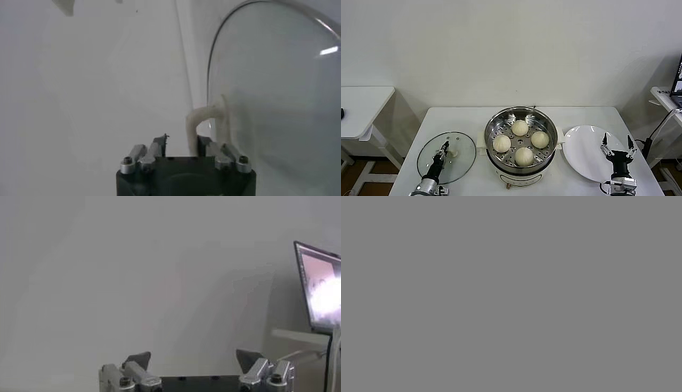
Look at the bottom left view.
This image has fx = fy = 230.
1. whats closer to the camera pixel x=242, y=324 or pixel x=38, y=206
pixel x=38, y=206
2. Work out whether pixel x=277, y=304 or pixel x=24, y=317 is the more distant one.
pixel x=277, y=304
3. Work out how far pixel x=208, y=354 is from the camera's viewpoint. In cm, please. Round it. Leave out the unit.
61
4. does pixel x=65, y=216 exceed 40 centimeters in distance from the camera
yes
